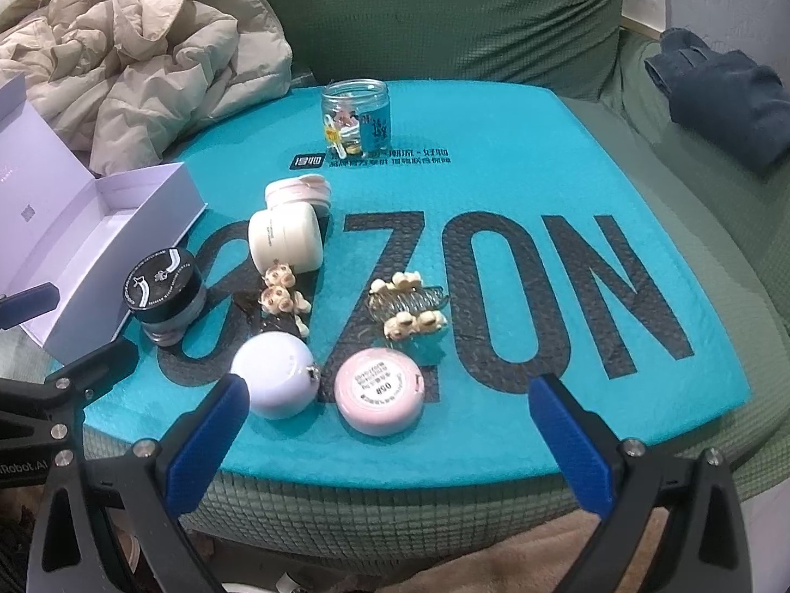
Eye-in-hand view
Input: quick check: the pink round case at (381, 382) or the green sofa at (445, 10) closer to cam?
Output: Closer: the pink round case
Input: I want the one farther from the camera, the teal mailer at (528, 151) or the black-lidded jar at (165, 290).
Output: The teal mailer is deeper.
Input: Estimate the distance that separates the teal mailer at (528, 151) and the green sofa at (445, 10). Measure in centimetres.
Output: About 38 cm.
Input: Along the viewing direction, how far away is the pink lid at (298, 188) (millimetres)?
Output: Around 248 mm.
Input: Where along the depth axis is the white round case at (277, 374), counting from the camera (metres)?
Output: It's roughly 0.16 m from the lens.
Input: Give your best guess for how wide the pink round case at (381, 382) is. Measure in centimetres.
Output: About 5 cm, judging by the image.
